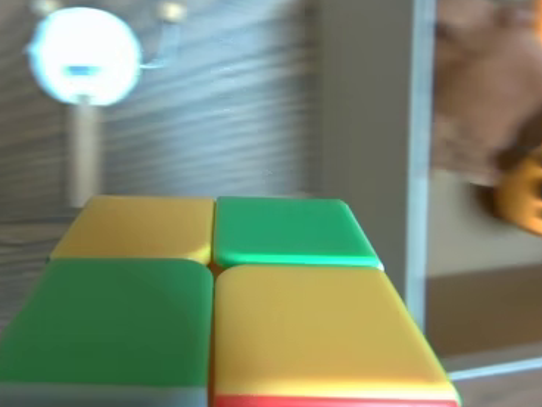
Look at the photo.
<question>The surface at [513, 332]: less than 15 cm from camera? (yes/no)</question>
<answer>No</answer>
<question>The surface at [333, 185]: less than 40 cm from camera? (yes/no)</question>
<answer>Yes</answer>
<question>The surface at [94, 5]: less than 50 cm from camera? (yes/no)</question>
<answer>Yes</answer>
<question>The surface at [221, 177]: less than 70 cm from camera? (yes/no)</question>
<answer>Yes</answer>
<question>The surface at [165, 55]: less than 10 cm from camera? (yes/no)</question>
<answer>No</answer>
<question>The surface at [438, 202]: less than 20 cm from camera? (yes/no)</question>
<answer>No</answer>
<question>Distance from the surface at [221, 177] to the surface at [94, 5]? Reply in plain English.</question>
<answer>The distance separating the surface at [94, 5] and the surface at [221, 177] is roughly 12 cm.</answer>
